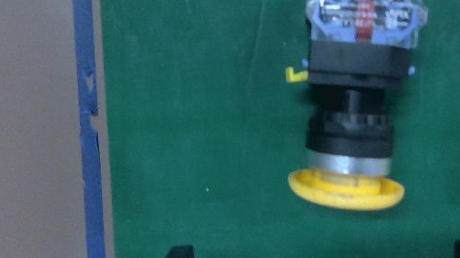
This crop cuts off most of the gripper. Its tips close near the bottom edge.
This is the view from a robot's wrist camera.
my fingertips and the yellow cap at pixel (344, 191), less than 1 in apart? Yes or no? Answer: No
